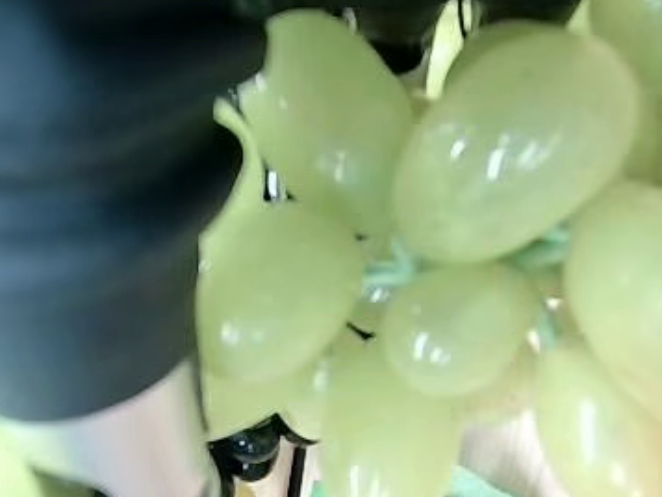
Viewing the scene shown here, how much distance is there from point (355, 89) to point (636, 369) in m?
0.062

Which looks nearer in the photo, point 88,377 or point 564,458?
point 88,377

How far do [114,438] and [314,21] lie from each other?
7.4 centimetres

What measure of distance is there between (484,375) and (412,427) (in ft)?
0.065

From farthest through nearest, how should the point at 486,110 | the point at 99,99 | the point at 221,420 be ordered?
the point at 221,420
the point at 486,110
the point at 99,99

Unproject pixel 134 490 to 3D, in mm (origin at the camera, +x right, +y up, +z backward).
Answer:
(-28, -35, -79)

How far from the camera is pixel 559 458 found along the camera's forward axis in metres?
0.103

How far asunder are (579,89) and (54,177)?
0.221ft

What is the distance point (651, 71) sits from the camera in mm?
120

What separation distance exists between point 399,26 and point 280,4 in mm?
34

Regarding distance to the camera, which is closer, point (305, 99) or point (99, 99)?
point (99, 99)

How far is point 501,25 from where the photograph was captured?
94mm

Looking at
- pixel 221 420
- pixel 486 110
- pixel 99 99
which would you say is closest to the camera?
pixel 99 99

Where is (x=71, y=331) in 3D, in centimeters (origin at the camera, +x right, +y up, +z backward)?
(-2.7, -0.9, -6.0)

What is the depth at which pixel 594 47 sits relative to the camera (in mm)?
87

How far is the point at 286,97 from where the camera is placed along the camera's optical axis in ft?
0.331

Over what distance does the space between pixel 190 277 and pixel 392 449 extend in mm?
64

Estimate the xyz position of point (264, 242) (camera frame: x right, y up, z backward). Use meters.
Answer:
(-0.012, 0.001, -0.101)

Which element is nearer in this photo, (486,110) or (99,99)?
(99,99)

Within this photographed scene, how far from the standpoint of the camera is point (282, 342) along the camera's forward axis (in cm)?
10.1

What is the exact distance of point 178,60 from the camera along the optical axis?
0.053 metres

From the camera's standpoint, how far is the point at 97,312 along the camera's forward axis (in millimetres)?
59

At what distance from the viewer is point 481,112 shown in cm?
8.7
